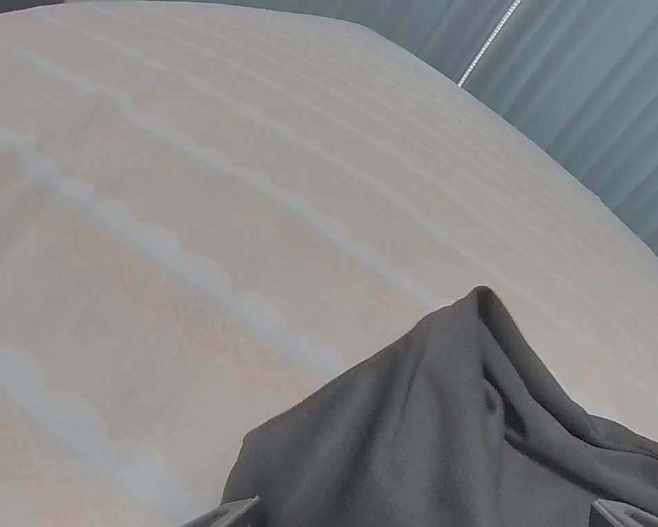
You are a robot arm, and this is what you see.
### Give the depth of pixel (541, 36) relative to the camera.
Around 1.024 m

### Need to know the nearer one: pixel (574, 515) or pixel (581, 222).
Pixel (574, 515)

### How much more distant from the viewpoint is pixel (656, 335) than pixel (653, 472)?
Around 0.199 m

